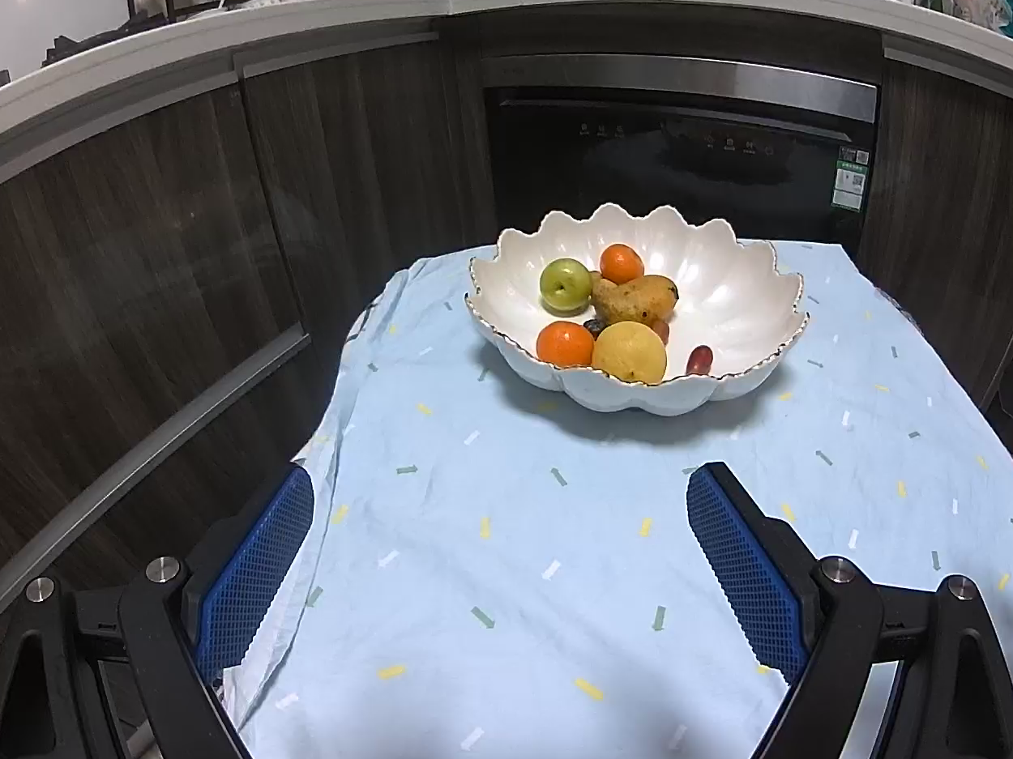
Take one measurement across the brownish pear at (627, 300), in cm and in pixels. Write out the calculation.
Actual size ≈ 7.5 cm
Edge pixels: (592, 300), (677, 300)
Size in the image = 677 − 592 = 85 px
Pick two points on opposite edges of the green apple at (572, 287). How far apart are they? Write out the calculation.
Actual size ≈ 4.8 cm
Edge pixels: (539, 287), (592, 287)
Size in the image = 592 − 539 = 53 px
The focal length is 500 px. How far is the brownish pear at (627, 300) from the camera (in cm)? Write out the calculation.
Distance = focal length × actual size ÷ size in the image = 500 × 7.5 ÷ 85 = 44.1 cm
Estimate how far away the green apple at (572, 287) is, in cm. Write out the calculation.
Distance = focal length × actual size ÷ size in the image = 500 × 4.8 ÷ 53 = 45.3 cm
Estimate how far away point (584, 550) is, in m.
0.27
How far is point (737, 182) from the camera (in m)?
0.61
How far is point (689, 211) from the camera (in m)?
0.67
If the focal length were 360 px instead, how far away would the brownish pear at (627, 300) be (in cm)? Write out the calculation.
Distance = focal length × actual size ÷ size in the image = 360 × 7.5 ÷ 85 = 31.8 cm
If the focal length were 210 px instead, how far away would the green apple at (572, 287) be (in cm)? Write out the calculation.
Distance = focal length × actual size ÷ size in the image = 210 × 4.8 ÷ 53 = 19.0 cm
